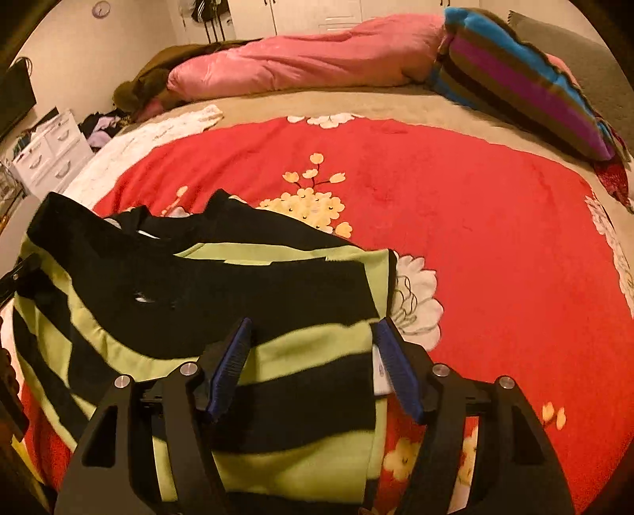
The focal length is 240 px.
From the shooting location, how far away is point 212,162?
0.953 ft

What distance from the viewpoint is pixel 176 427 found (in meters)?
0.047

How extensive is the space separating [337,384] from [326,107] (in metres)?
0.476

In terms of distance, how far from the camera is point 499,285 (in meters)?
0.153

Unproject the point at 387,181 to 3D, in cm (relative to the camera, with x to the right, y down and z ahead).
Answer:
(7.4, -8.0, 23.0)

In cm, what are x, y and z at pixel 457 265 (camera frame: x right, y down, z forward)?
(11.3, 0.4, 17.0)

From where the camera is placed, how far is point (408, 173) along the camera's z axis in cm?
23.5

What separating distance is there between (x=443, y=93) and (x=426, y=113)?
20.3cm

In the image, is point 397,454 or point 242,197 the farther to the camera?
point 242,197

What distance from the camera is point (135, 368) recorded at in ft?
0.435

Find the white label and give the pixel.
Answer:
(379,372)

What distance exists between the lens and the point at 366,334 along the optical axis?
120 millimetres

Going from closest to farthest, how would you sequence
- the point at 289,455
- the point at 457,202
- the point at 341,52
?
the point at 289,455 → the point at 457,202 → the point at 341,52

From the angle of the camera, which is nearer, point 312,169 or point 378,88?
point 312,169

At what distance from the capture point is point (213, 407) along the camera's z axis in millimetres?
61

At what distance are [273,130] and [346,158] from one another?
5.35 inches

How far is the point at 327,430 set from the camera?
9.9 cm

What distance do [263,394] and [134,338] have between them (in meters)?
0.119

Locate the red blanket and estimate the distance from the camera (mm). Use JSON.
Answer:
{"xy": [495, 253], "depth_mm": 169}
